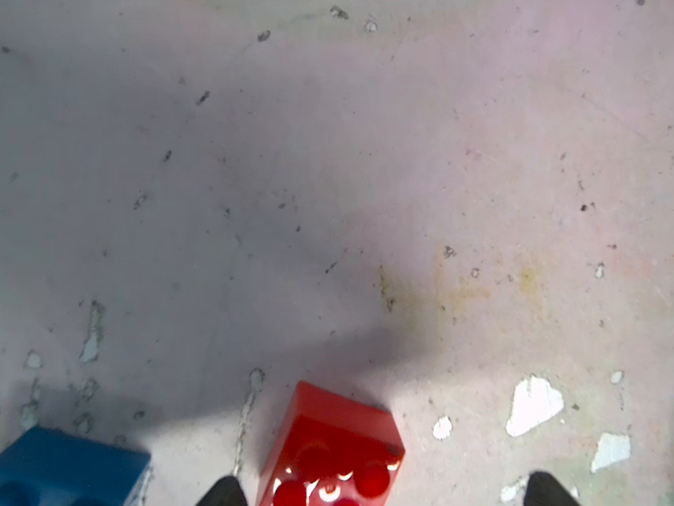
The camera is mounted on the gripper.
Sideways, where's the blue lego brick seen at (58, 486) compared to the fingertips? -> 7.6 cm left
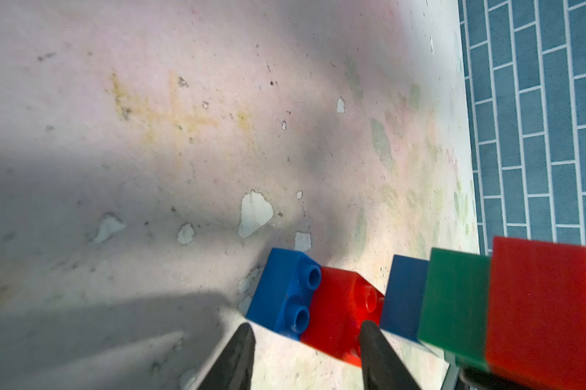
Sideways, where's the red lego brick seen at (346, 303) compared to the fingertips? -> 1.6 cm right
